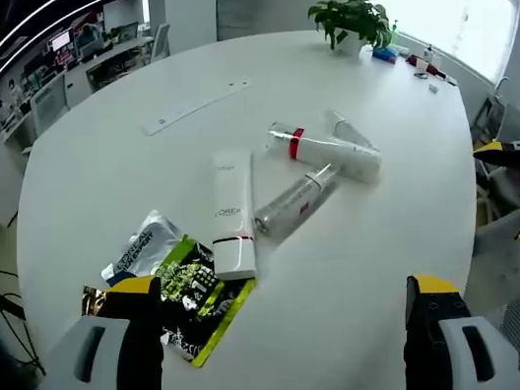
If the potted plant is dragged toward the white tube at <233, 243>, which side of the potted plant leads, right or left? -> left
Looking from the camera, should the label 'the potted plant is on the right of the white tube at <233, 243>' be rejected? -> no
